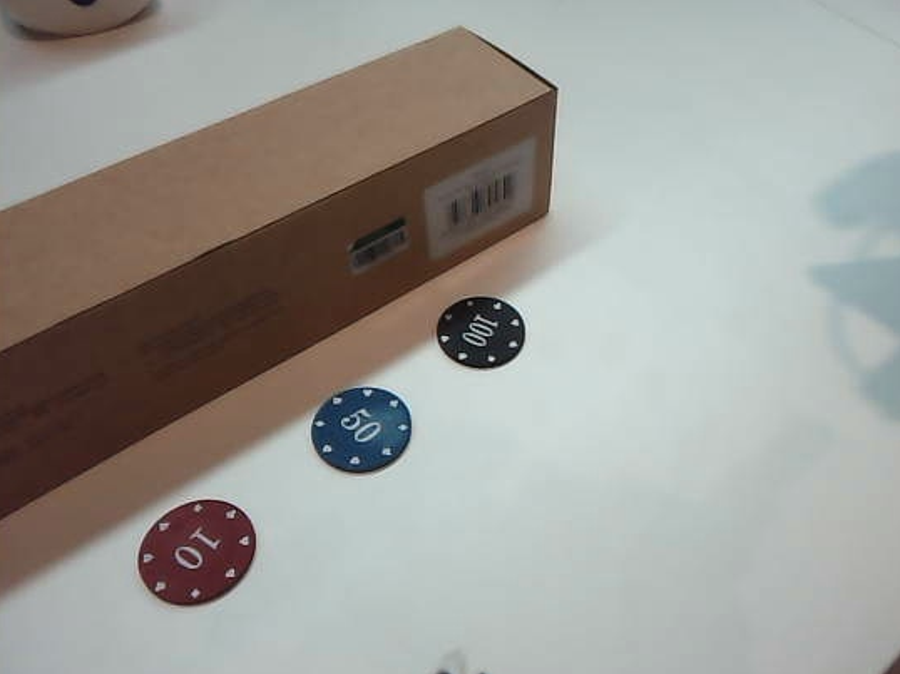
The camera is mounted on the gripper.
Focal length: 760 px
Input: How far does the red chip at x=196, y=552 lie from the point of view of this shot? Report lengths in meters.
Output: Depth: 0.27 m.
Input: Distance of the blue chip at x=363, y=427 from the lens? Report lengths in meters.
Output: I'd say 0.30 m.
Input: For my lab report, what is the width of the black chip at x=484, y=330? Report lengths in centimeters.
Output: Best guess: 4 cm.
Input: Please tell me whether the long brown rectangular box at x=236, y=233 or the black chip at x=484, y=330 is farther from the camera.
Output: My answer is the black chip.
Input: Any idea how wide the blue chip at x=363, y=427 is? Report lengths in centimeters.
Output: Somewhere near 4 cm.
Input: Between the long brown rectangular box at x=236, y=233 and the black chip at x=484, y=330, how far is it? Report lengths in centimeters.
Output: About 11 cm apart.
